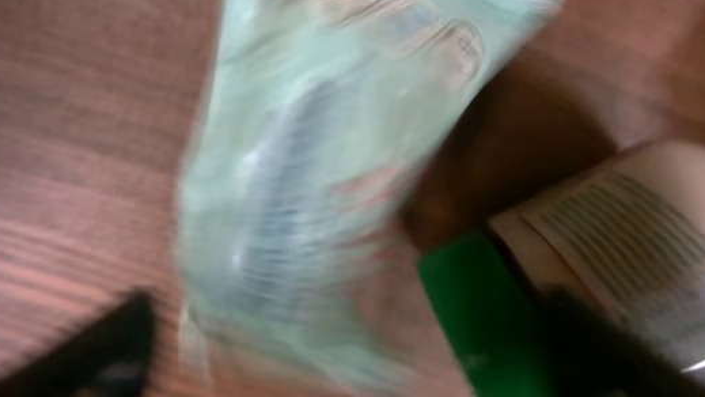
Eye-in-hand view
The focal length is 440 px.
Q: Lateral offset, tool tip to the pale green toilet tissue pack @ (374, 25) in inches? Reply in plain English.
A: 0.3 inches to the right, more or less.
Q: After a 5 inches push forward along its pointing axis, is the end effector still shy of the pale green toilet tissue pack @ (374, 25)? (Y/N)
A: N.
Q: Does the robot need to move its hand up or down, as its camera sees things, to point at the pale green toilet tissue pack @ (374, 25)? Reply in plain English.
A: Nudge it up.
